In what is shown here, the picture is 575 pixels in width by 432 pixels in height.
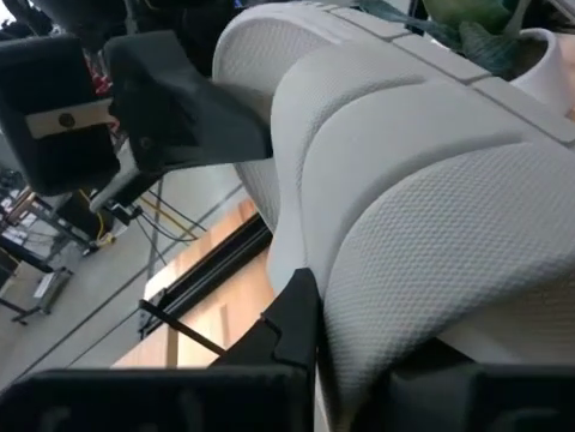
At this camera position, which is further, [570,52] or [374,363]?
[570,52]

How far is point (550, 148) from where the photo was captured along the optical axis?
0.228 feet

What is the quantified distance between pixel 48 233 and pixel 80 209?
50.9cm

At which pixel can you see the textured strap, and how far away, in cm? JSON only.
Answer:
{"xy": [462, 228], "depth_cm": 6.1}

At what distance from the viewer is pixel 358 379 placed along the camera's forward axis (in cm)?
6.8

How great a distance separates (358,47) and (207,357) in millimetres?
489

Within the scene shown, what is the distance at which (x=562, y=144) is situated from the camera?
0.247ft

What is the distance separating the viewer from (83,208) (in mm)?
3815

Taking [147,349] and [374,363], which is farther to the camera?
[147,349]

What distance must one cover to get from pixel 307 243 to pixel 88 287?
3.898 m

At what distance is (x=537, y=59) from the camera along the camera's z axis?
1.332 feet

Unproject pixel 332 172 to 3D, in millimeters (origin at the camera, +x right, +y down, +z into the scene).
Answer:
(9, -9, 82)

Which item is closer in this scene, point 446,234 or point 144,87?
point 446,234

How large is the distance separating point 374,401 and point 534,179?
0.045 m

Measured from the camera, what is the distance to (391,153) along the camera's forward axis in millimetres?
72

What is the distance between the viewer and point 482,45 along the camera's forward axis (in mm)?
401

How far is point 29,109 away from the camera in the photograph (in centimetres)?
14.9

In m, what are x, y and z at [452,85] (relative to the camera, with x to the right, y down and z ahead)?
(0.036, -0.029, 0.086)
